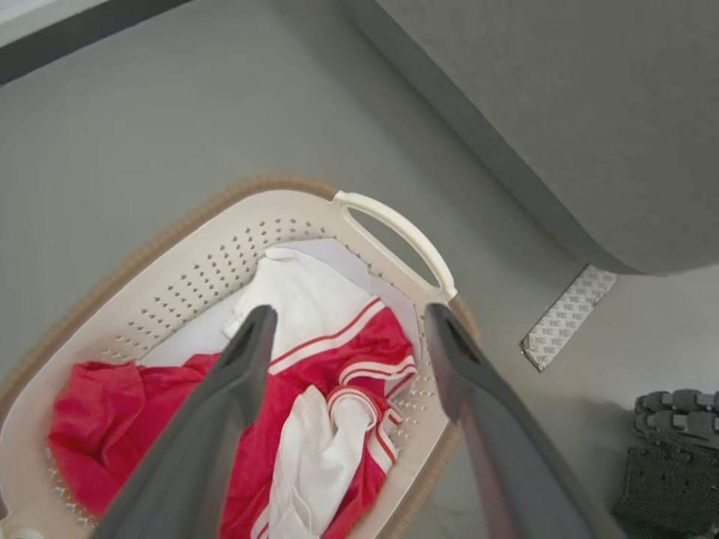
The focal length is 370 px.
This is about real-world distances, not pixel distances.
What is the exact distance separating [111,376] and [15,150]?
0.358 metres

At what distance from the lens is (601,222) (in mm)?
361

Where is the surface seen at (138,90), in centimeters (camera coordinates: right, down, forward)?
(-28.4, -23.1, 45.8)

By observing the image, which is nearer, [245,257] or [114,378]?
[114,378]

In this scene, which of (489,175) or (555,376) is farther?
(489,175)

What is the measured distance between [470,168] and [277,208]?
0.328 metres

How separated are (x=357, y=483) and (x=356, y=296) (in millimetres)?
162

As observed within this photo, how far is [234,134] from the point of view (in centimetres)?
46.5

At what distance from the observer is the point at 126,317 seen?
0.246 metres

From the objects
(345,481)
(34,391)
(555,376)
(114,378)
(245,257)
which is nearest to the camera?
(34,391)

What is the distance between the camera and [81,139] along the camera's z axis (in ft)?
1.378

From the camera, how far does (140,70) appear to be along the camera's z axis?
1.536ft

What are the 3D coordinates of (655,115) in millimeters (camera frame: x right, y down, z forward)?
(221, -115, 279)

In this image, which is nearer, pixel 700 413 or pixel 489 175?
pixel 700 413

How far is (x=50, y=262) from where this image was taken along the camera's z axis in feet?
1.204

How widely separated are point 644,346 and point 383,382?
38.4cm

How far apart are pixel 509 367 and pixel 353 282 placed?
22.6 centimetres

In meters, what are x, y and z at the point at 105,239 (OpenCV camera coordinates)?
(-0.280, -0.033, 0.387)

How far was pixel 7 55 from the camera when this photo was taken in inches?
15.11

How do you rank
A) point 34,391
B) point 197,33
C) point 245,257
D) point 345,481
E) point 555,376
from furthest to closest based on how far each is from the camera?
1. point 197,33
2. point 555,376
3. point 245,257
4. point 345,481
5. point 34,391

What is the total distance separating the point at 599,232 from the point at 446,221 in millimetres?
171

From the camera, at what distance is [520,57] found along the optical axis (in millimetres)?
327

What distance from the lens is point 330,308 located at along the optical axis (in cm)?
35.4
